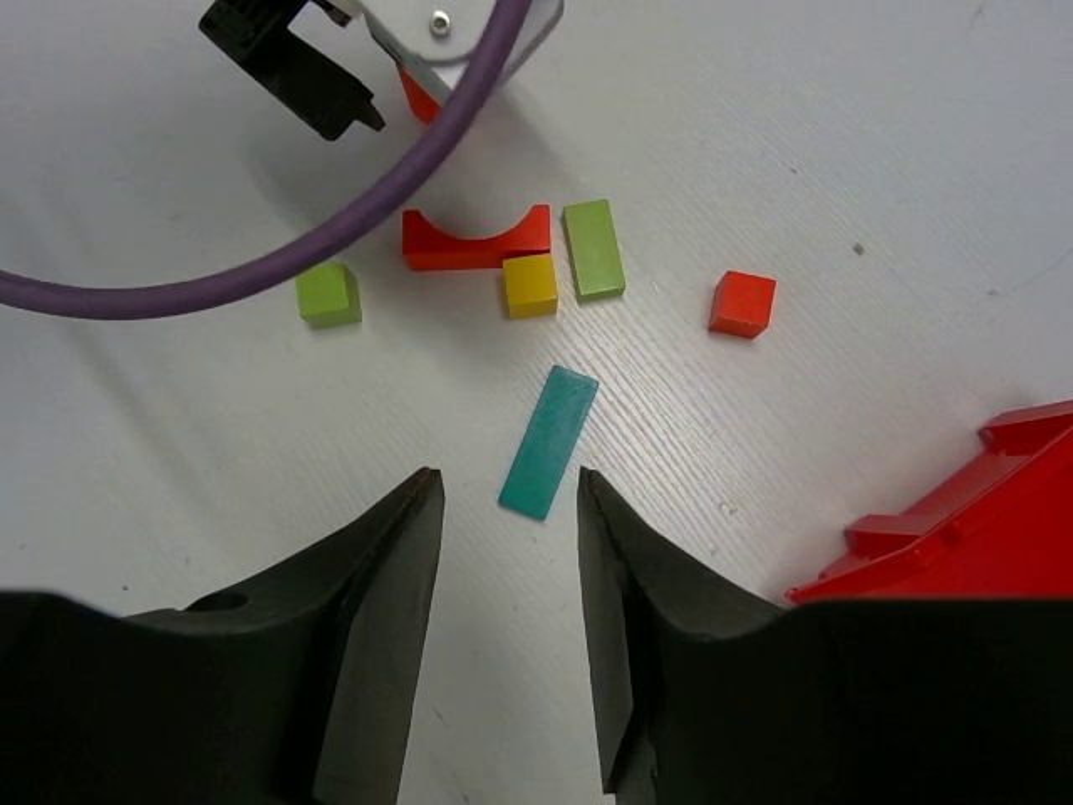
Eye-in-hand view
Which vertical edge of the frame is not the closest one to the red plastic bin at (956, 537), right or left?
left

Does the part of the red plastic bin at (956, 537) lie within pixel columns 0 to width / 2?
no

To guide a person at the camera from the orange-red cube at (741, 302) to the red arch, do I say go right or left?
left

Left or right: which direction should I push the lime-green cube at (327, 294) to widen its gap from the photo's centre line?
left

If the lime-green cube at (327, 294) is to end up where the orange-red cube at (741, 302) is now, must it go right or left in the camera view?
right

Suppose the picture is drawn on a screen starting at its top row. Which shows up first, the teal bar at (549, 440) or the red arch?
the red arch

